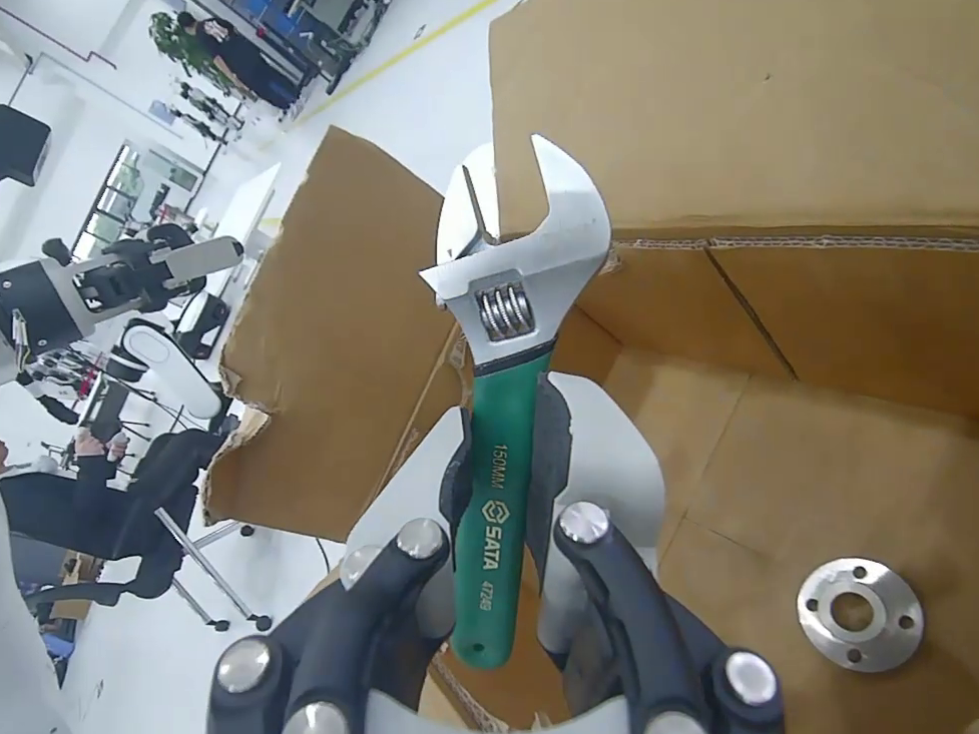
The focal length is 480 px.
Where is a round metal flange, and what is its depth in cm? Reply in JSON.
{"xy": [884, 642], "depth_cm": 23.0}
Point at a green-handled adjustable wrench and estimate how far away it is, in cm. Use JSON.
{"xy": [510, 296], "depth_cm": 11.8}
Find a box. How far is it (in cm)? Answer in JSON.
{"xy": [875, 318], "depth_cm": 18.8}
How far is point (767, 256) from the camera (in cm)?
18.3
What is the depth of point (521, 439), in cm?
12.3
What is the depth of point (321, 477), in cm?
28.8
